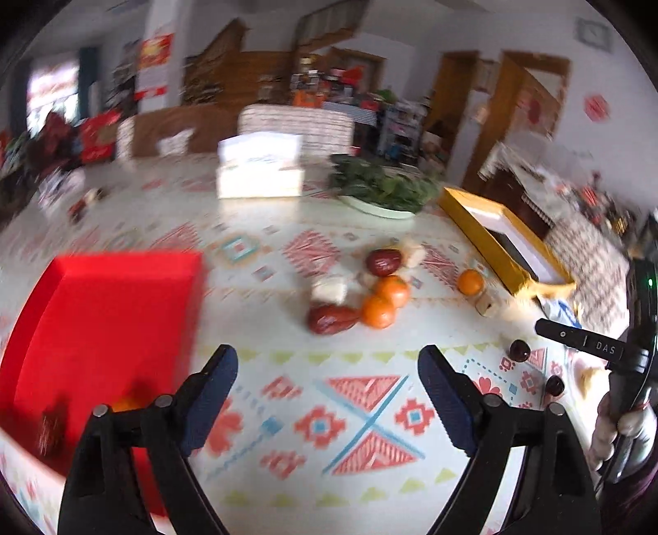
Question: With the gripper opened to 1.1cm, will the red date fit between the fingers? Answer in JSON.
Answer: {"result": false}

